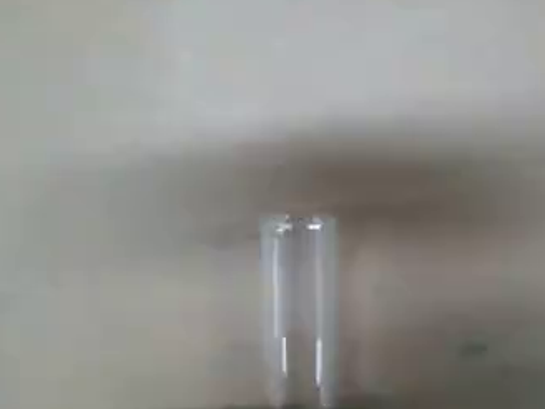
Operator: In three-dimensional space, how far apart are point (163,255) and point (34,65) in cm? Roughly is fine. Answer in a sentence.
Robot: I'd say 6cm.
Operator: Determine whether point (163,255) is positioned at a distance of less than 30cm from the camera.
Robot: Yes.
Operator: What depth does the camera see point (163,248) at in cm? Roughly is fine. Tell me briefly.
Robot: Roughly 17cm from the viewpoint.
Operator: Tell me the distance between the camera and point (34,65). [cm] Roughly is fine. Tell me briefly.
Robot: 17cm from the camera.
Operator: Tell me how far into the scene point (368,108) sits, measured from the camera. [cm] Roughly is fine. Tell me briefly.
Robot: Depth: 16cm.
Operator: Quick one: depth of point (185,19) in cm? Roughly is fine. Tell me briefly.
Robot: Estimated at 16cm.
Operator: Please report the distance between the lens and point (328,298). [cm] Roughly is fine. Tell me briefly.
Robot: Somewhere near 17cm.
